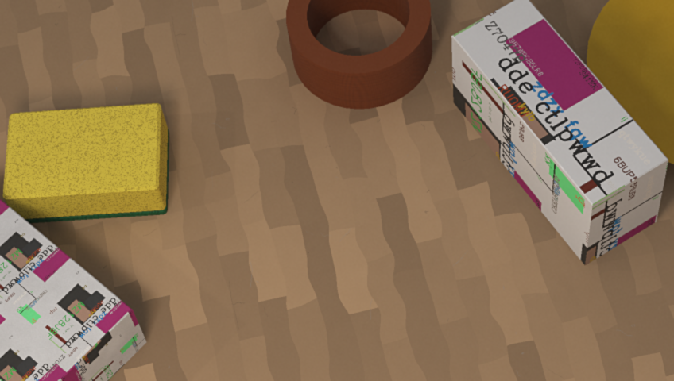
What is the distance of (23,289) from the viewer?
1.094 metres

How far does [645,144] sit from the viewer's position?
1.075 metres

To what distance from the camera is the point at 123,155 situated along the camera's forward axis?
1.158 meters

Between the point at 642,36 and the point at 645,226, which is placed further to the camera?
the point at 642,36

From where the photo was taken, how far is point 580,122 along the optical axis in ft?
3.566

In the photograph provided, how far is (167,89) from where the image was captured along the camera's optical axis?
123.2 cm

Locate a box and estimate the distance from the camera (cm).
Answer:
(557,129), 108.6 cm

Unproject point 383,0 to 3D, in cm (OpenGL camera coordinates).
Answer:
(3.5, 14.5, -123.7)

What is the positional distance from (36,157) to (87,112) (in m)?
0.050

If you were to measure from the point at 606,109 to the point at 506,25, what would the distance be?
96 millimetres

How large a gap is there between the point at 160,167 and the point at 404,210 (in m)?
0.178

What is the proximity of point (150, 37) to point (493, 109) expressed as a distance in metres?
0.289

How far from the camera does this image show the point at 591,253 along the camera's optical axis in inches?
44.11

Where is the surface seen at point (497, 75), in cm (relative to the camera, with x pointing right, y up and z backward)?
(11.0, 7.9, -111.1)

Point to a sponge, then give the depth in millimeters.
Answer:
(87, 163), 1157 millimeters

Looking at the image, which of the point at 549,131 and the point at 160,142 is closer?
the point at 549,131

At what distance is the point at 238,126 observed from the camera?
3.971 feet

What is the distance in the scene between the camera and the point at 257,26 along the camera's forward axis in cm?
125.4
